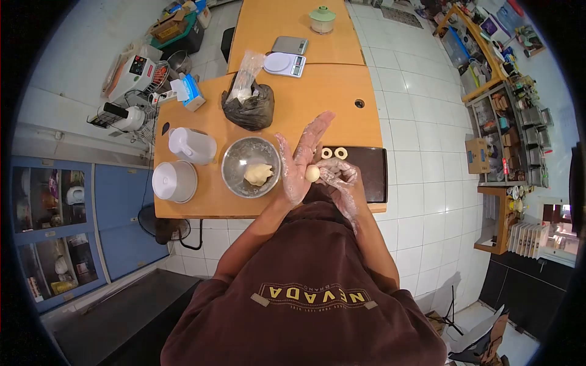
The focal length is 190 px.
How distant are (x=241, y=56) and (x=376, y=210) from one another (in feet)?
3.329

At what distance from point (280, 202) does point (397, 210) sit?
1432 mm

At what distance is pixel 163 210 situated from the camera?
0.808m

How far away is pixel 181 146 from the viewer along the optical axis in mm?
600

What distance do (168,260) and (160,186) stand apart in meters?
1.254

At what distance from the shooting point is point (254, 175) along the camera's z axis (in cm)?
76.7

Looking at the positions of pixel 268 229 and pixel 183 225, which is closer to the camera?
pixel 268 229

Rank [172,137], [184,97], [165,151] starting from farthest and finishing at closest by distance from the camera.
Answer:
[165,151], [184,97], [172,137]

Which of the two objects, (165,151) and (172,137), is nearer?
(172,137)

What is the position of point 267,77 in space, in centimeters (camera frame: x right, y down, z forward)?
(-13.7, -53.1, 76.2)

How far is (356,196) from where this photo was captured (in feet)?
1.106

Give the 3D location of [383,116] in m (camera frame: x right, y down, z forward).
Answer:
(0.777, -0.661, 1.472)

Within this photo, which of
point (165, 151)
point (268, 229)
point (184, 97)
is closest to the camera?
point (268, 229)

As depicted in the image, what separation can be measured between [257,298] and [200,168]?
75.8cm

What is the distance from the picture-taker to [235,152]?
2.421ft

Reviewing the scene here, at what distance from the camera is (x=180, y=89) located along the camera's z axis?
684 mm

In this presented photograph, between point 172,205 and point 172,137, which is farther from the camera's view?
point 172,205

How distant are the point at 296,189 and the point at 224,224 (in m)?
1.479

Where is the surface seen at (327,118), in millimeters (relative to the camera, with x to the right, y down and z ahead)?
(55, -128, 316)

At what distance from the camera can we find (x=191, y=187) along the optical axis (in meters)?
0.796

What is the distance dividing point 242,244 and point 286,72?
2.553 ft

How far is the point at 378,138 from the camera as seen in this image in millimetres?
755

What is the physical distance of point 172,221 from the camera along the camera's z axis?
137.8 centimetres
